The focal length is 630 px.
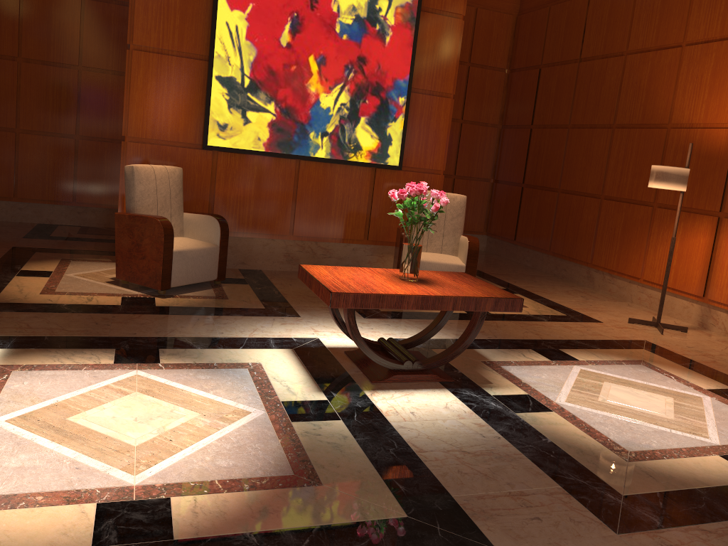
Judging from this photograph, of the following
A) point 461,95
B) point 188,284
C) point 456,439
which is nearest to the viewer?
point 456,439

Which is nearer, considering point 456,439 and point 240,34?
point 456,439

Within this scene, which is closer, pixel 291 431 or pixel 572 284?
pixel 291 431

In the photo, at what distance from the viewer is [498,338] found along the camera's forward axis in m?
4.75

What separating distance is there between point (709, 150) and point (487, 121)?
147 inches

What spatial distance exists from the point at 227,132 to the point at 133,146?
839mm

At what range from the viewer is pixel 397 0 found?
6155 mm

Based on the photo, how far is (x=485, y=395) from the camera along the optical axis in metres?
3.52

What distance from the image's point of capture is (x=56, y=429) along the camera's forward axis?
8.50 ft

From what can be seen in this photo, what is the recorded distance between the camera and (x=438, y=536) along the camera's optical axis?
2145 mm

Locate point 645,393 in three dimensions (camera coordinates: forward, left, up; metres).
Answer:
(3.87, -1.73, -0.89)

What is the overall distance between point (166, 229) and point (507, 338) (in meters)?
2.73

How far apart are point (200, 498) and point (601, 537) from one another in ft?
4.70

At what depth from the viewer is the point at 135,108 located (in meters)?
5.61

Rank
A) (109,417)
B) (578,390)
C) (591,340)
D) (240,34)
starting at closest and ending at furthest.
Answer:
(109,417) → (578,390) → (591,340) → (240,34)

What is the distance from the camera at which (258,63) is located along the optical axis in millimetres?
5830

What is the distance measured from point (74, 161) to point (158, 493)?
20.6 feet

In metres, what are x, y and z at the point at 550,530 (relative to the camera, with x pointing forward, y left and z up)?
(2.26, -0.67, -1.01)

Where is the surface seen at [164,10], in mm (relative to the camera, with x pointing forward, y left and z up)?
(5552, 1757, 2093)

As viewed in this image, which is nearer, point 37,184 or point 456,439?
point 456,439

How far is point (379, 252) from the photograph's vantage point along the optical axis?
667cm

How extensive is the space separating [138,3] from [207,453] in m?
4.38

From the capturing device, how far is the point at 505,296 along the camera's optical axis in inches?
143
